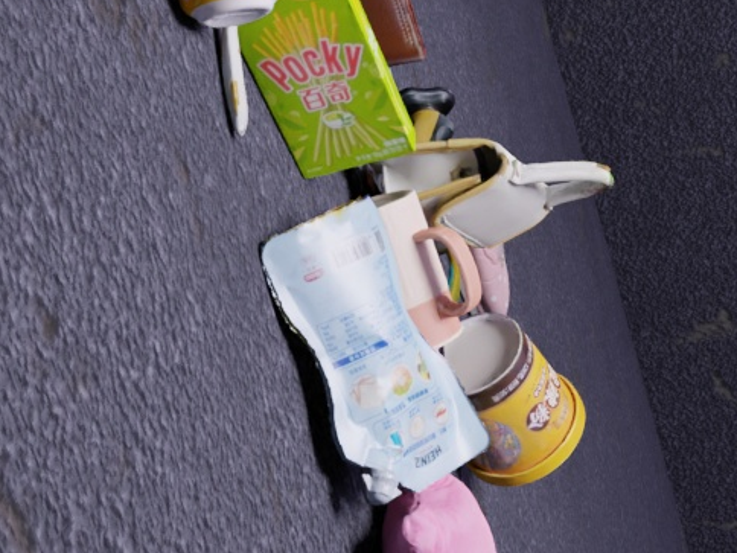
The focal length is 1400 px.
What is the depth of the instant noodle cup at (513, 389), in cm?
122.3
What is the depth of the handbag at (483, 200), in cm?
111.4
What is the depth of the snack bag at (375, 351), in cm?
90.2
